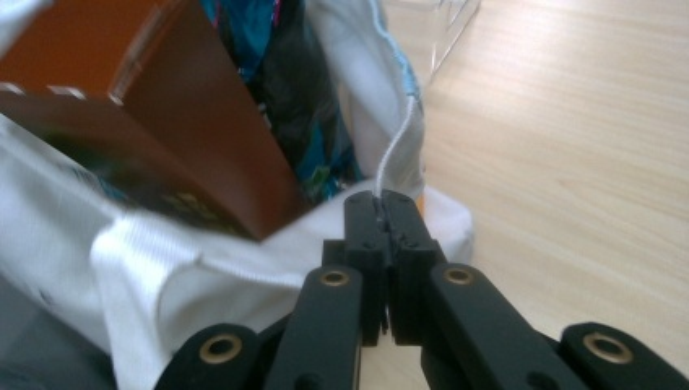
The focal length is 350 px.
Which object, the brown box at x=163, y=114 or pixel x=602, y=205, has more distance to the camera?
pixel x=602, y=205

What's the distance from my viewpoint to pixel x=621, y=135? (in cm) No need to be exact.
29

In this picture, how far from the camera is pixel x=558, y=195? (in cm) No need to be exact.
27

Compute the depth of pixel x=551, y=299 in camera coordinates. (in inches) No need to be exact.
9

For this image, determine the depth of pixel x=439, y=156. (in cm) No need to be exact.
30

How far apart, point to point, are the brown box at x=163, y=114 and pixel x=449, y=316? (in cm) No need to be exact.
10

